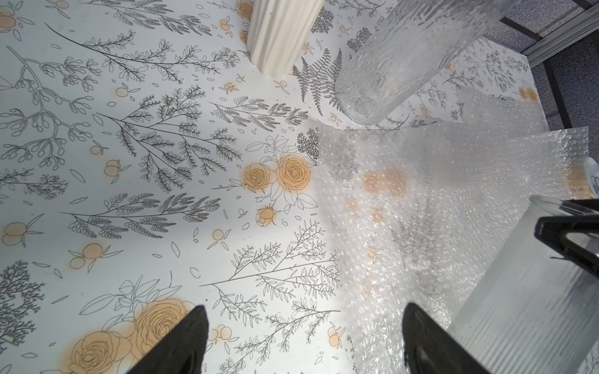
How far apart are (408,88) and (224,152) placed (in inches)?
7.98

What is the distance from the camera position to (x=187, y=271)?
196mm

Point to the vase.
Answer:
(539, 300)

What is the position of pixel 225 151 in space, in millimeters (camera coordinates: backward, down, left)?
(-231, -33, 74)

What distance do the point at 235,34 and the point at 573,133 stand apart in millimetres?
586

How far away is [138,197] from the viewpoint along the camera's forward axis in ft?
0.639

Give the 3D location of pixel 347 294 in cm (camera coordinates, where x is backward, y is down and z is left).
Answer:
(-24.5, 10.6, -5.1)

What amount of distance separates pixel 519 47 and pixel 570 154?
35.2cm

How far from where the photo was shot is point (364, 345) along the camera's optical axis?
0.786ft

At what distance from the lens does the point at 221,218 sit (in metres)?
0.216

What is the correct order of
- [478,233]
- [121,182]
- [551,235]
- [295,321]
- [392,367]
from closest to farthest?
[551,235] < [121,182] < [295,321] < [392,367] < [478,233]

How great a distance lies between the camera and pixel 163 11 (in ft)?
0.783

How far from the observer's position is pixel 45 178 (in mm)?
176

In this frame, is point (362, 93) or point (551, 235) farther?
point (362, 93)

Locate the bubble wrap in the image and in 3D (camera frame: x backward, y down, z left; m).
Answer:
(414, 199), at (-0.311, 0.016, -0.156)

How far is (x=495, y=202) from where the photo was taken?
1.184ft

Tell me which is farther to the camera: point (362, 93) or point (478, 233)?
point (478, 233)

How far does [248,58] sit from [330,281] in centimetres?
25.0

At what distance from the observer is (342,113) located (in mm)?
300
